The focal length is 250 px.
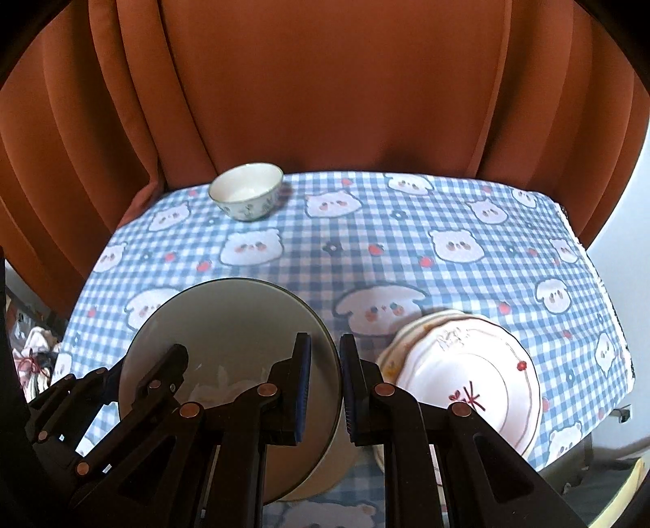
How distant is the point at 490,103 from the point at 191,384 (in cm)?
62.2

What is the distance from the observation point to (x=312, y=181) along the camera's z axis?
491 mm

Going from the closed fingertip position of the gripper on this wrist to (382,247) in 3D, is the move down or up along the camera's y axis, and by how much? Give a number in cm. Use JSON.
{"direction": "up", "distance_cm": 8.5}

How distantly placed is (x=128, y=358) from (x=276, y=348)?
0.09 metres

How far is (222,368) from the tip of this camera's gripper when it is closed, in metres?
0.07

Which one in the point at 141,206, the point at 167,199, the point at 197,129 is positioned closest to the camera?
the point at 197,129

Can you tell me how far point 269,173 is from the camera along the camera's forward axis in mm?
406

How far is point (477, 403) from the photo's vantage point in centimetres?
20.4

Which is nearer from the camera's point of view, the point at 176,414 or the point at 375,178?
the point at 176,414

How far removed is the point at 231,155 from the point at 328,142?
0.668 feet

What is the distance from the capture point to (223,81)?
31.5 cm

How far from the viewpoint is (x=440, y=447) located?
0.200 ft

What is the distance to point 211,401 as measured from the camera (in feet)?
0.45

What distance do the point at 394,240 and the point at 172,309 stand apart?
338 millimetres

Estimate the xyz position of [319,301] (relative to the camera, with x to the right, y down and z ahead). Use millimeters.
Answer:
(-4, 30, 318)

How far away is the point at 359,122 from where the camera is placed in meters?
0.41

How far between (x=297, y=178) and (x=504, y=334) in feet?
1.53

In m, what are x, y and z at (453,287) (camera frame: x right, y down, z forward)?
(0.189, 0.013, 0.326)

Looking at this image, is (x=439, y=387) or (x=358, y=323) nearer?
(x=439, y=387)

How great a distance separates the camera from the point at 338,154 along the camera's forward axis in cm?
47.3

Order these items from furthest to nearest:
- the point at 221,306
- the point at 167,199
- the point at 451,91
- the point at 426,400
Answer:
the point at 167,199 → the point at 451,91 → the point at 426,400 → the point at 221,306

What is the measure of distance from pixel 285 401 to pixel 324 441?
0.04 meters

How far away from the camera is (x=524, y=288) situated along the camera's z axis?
32.0cm

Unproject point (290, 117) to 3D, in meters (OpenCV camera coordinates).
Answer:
(-0.062, -0.304, 0.399)

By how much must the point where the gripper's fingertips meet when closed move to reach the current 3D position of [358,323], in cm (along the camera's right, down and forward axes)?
(4.2, 1.8, 17.0)

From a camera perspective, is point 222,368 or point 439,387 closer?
point 222,368

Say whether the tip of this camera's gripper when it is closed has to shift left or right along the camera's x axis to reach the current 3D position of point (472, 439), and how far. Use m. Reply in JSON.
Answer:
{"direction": "right", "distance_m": 0.041}
